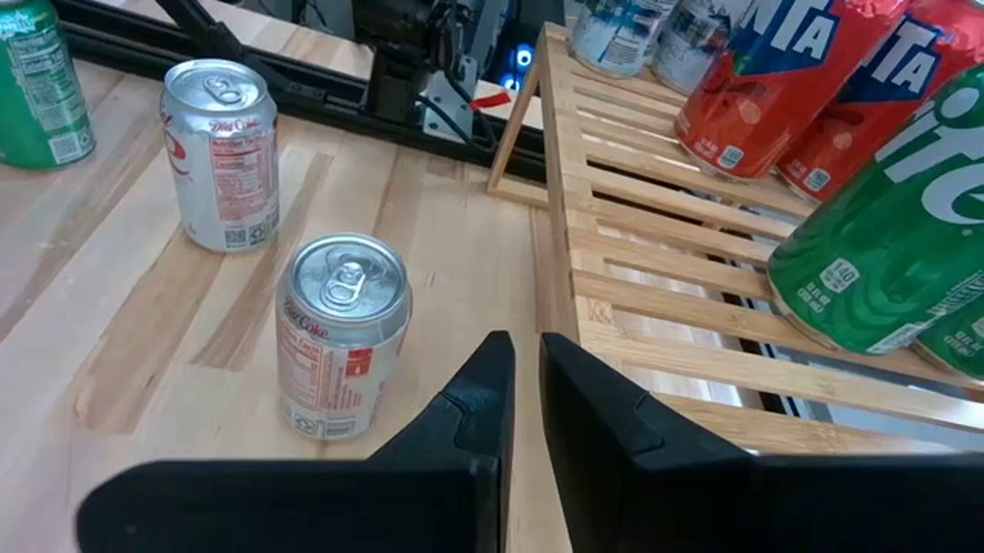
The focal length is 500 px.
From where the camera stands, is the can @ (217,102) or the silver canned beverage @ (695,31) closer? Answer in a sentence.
Looking at the can @ (217,102) and the silver canned beverage @ (695,31), what sits nearer the lens is the can.
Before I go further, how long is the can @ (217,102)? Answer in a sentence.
The real-world length of the can @ (217,102) comes to approximately 5.0in.
